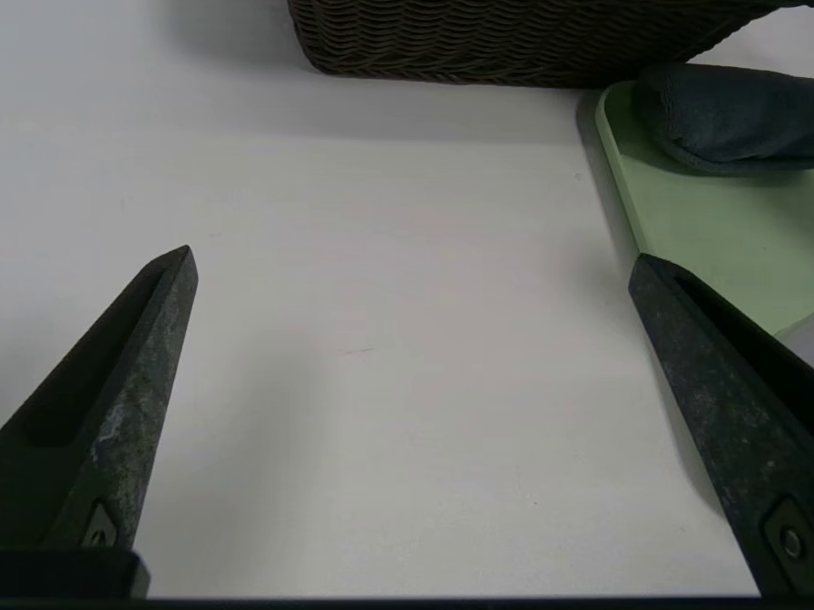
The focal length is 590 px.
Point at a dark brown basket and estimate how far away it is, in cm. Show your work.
Position in the image: (542, 22)
Endpoints: (294, 22), (748, 22)
Apparent span = 748 - 294 = 454 px
Actual span ≈ 24.1 cm
Depth = focal length * actual span / apparent span = 590 * 24.1 / 454 = 31.3 cm
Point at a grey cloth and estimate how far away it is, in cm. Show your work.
Position in the image: (735, 119)
Endpoints: (751, 171), (759, 71)
Apparent span = sqrt((759 - 751)^2 + (171 - 71)^2) = 100 px
Actual span ≈ 5.5 cm
Depth = focal length * actual span / apparent span = 590 * 5.5 / 100 = 32.5 cm
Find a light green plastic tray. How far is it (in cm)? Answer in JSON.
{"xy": [784, 237], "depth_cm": 32.6}
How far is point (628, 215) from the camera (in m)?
0.313
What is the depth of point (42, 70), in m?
0.324
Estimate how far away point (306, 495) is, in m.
0.226
